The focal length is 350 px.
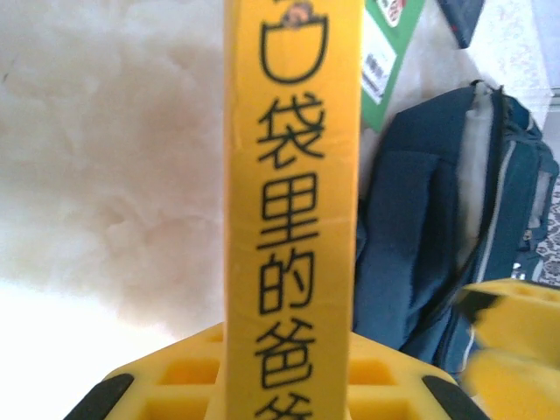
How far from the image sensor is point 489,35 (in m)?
0.41

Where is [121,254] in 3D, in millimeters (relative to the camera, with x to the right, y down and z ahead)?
(-72, 19, 161)

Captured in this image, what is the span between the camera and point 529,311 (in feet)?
0.52

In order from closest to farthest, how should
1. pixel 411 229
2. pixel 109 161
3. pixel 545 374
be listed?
pixel 545 374 → pixel 109 161 → pixel 411 229

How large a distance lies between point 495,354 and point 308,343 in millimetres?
112

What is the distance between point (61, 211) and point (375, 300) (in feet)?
0.68

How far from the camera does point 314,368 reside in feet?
0.16

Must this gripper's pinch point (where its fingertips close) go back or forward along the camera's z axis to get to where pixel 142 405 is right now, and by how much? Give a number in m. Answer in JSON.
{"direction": "back", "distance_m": 0.038}

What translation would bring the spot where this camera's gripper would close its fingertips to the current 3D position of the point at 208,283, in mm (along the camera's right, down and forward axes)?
(-39, 7, 105)

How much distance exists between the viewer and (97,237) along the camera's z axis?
153mm

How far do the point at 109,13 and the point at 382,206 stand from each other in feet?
0.65

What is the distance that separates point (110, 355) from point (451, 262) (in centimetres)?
22.2

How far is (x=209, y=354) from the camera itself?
0.234 feet

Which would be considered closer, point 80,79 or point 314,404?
point 314,404

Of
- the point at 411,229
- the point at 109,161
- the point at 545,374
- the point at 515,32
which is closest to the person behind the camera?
the point at 545,374

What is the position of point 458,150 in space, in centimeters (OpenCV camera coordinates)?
(13.6, -4.6, 25.2)

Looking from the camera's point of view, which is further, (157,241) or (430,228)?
(430,228)

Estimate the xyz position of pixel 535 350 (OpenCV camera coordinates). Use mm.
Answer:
(125, 66, 163)

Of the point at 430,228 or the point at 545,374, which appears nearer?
the point at 545,374

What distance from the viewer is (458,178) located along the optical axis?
24.8 cm

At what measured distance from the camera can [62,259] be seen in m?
0.14

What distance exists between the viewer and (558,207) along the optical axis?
691 mm

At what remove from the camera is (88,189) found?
14.6cm

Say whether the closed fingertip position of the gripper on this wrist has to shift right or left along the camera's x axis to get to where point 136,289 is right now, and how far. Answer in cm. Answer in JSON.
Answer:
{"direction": "left", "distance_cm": 6.9}

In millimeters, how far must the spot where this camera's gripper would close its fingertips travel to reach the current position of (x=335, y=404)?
43

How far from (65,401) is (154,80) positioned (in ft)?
0.50

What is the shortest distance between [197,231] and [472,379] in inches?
5.54
